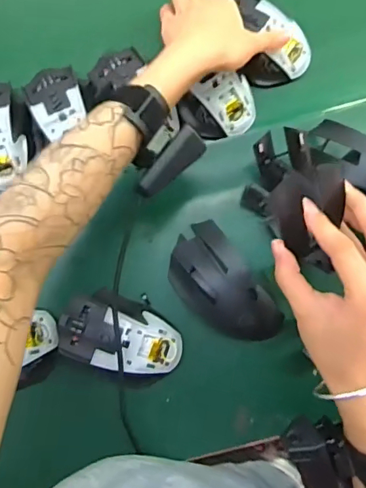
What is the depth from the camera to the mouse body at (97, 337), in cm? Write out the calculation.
Opposite edges: (60, 317), (181, 358)
True size across the line of sight ≈ 11.9 cm
Size in the image = √((181 − 60)² + (358 − 317)²) = 128 px
Focal length ≈ 470 px
Distance = focal length × true size ÷ size in the image = 470 × 11.9 ÷ 128 = 43.7 cm
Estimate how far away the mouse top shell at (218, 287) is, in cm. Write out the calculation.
Opposite edges: (179, 235), (257, 340)
True size across the line of sight ≈ 12.6 cm
Size in the image = √((257 − 179)² + (340 − 235)²) = 131 px
Distance = focal length × true size ÷ size in the image = 470 × 12.6 ÷ 131 = 45.2 cm
